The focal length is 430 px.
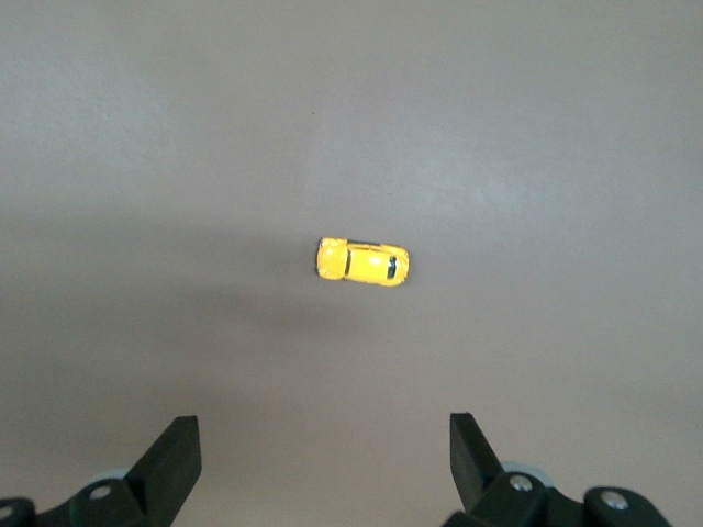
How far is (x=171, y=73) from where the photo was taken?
49.3 centimetres

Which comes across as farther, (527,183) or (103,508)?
(527,183)

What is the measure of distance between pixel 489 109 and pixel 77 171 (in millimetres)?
496

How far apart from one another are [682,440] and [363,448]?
1.296ft

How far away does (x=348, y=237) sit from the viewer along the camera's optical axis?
1.670 ft

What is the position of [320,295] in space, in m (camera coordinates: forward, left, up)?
(0.522, 0.042, -0.038)

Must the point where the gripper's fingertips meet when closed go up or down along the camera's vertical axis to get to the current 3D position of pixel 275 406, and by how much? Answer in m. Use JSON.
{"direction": "down", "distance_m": 0.120}

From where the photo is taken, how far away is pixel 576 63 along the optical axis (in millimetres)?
471

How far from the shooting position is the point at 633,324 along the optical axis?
0.504 meters

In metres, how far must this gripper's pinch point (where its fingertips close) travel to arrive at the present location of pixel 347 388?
0.381

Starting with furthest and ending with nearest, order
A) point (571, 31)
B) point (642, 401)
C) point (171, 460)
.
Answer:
1. point (642, 401)
2. point (571, 31)
3. point (171, 460)

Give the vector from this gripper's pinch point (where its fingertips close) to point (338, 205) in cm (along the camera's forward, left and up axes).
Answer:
(34.1, 0.7, 13.0)

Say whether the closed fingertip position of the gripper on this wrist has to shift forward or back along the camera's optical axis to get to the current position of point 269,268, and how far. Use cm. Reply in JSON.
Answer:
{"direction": "forward", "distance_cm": 35.5}

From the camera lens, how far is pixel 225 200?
1.671 feet

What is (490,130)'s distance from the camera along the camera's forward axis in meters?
0.484

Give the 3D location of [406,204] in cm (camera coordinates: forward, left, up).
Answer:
(50.1, -6.2, 7.1)

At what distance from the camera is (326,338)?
528mm

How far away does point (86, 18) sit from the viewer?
49.0cm

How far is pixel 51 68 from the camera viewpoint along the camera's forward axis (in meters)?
0.499

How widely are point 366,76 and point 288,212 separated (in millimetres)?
180

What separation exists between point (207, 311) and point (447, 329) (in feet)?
0.977

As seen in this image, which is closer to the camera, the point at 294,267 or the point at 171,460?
the point at 171,460

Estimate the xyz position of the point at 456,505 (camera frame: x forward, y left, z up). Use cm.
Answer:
(54.0, -13.1, -30.8)

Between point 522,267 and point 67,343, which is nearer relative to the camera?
point 522,267

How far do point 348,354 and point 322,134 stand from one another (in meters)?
0.267

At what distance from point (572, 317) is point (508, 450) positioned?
7.30 inches

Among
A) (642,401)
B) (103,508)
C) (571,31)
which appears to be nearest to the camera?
(103,508)
